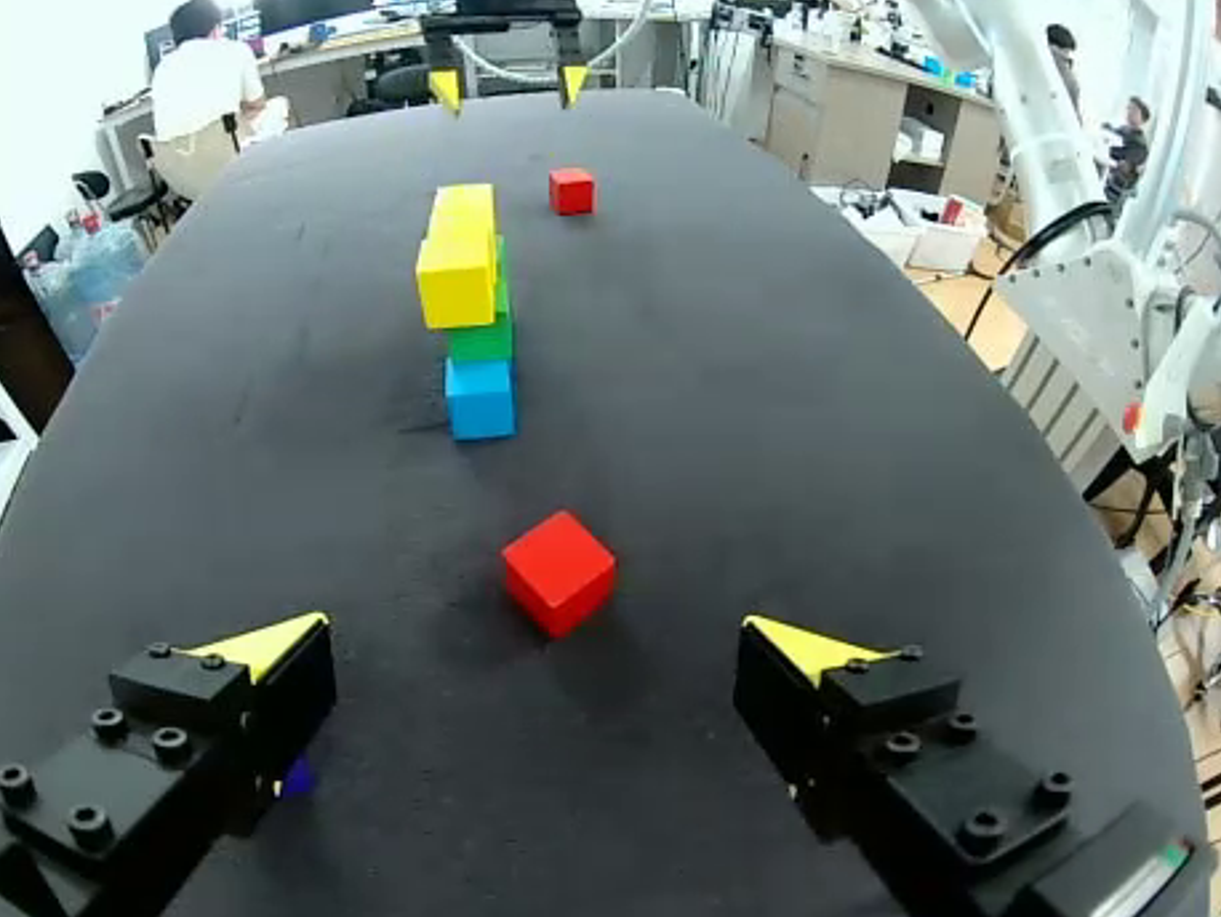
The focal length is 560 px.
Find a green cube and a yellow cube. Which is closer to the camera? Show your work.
Green cube: at (467, 342), depth ≈ 26.3 cm
Yellow cube: at (457, 281), depth ≈ 22.8 cm
Compare the depths: 22.8 < 26.3
Answer: yellow cube
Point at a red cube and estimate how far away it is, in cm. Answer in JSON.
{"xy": [563, 569], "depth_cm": 19.4}
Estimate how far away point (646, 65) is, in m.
2.441
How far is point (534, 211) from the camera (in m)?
0.455
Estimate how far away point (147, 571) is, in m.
0.223
